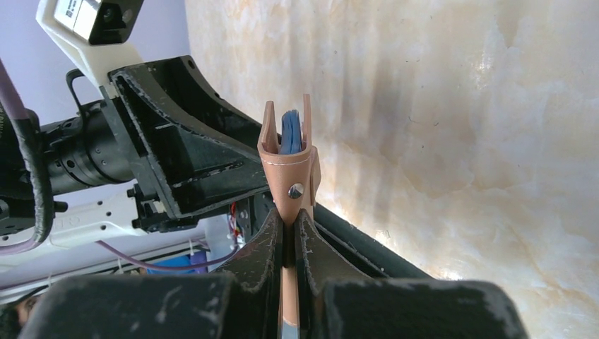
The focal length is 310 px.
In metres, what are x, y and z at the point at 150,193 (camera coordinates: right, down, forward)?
(-0.101, 0.015, 0.206)

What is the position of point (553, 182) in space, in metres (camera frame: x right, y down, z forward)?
(0.104, 0.004, 0.123)

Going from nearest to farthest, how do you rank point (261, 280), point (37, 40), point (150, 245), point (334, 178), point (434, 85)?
point (261, 280) < point (434, 85) < point (334, 178) < point (37, 40) < point (150, 245)

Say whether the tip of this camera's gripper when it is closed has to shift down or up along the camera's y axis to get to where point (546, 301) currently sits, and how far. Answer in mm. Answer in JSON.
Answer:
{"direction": "down", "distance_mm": 37}

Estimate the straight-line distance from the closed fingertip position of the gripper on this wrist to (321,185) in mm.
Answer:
136

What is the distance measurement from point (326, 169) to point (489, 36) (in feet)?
0.53

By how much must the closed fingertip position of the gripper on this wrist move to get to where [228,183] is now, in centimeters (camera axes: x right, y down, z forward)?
(-4.5, -1.2, 6.0)

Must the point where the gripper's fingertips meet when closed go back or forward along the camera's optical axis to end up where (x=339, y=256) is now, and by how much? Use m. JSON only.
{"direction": "back", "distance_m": 0.060}

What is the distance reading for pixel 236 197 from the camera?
8.23 inches

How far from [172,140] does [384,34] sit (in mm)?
149

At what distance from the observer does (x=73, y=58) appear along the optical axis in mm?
179

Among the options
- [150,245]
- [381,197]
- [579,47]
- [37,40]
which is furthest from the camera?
[150,245]

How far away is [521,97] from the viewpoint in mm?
128

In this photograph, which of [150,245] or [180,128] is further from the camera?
[150,245]

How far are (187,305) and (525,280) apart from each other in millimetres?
162

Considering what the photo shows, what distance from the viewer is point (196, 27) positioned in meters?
0.58

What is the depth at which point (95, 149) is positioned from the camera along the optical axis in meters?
0.21

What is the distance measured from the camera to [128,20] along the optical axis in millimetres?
203

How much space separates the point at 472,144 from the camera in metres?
0.15

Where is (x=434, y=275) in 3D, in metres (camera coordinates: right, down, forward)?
(0.082, 0.063, 0.185)

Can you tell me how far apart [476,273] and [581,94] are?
0.317 feet

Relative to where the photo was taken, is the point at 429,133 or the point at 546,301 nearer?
the point at 546,301

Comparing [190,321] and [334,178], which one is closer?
[190,321]

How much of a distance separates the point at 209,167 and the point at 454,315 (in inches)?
7.49

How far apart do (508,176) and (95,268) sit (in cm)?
86.8

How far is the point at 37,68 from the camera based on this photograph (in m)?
0.59

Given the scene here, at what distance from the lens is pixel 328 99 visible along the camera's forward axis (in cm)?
25.0
